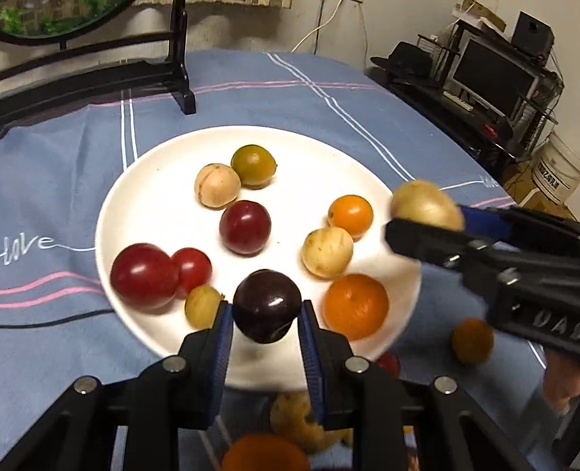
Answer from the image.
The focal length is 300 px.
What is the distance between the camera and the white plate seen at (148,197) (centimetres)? About 23 cm
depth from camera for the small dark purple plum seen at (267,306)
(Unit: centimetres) About 11 cm
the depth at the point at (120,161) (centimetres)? About 28 cm
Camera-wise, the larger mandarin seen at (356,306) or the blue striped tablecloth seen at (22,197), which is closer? The larger mandarin
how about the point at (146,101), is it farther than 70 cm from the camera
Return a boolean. False
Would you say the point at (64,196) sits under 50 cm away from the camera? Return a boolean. True
